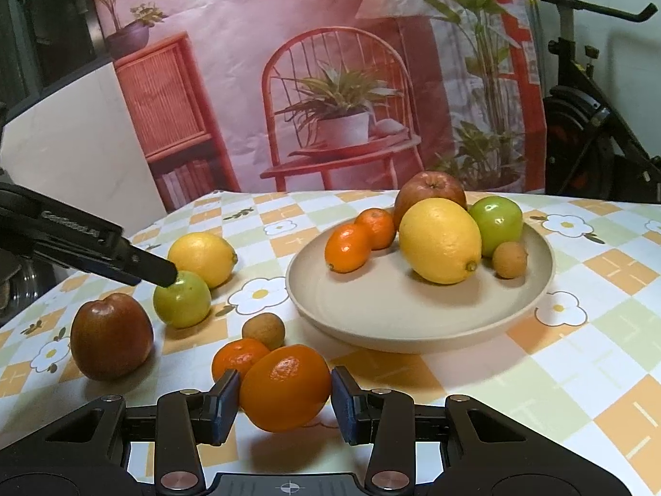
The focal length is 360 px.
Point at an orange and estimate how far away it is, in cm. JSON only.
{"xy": [287, 386], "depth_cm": 12.5}
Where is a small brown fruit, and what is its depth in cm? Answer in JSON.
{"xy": [508, 260], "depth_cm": 20.7}
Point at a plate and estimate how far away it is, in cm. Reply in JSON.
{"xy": [383, 307], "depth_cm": 23.5}
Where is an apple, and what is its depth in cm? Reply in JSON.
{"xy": [111, 333], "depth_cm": 22.4}
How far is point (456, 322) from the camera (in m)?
0.200
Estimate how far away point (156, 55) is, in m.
0.709
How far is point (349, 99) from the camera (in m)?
0.825
